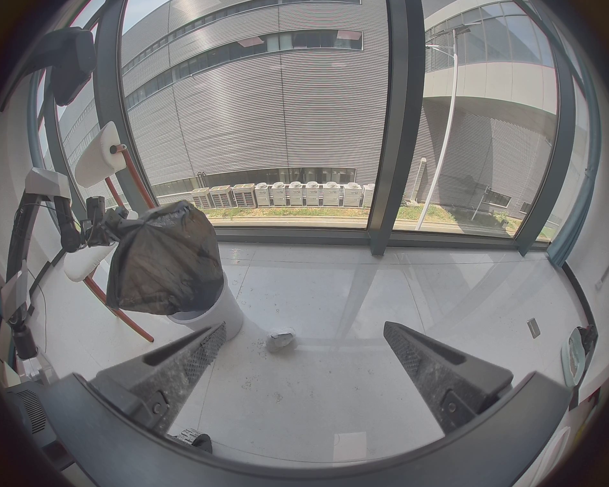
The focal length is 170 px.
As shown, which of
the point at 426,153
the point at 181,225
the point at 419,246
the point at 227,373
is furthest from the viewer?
the point at 419,246

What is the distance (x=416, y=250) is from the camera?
34.97 inches

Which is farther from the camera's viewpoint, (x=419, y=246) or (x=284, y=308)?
(x=419, y=246)

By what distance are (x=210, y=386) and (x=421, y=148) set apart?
4.342 ft

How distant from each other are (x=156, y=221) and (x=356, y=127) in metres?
0.803

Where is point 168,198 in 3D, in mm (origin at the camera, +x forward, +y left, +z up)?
(918, 925, 308)

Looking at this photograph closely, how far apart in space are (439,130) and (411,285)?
766 millimetres

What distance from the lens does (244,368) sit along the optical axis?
478mm

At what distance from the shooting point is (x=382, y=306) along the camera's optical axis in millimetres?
641

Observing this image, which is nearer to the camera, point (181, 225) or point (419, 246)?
point (181, 225)

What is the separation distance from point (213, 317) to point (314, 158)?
0.756 metres

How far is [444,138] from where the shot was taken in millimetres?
577

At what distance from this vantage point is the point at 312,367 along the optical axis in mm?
486

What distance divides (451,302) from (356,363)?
0.555 m

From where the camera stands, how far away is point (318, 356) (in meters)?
0.512

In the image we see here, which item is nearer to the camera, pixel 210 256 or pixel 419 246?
pixel 210 256

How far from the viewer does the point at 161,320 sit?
58.6 centimetres

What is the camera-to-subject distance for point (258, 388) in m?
0.429

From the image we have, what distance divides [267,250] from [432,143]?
3.399ft

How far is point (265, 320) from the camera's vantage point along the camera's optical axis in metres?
0.624

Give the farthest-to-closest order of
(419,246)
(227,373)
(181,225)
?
(419,246), (227,373), (181,225)

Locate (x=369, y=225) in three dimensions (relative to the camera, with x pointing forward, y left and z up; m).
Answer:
(0.917, -0.375, 0.101)

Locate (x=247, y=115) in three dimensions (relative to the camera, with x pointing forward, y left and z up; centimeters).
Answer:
(62.2, 26.1, 58.2)
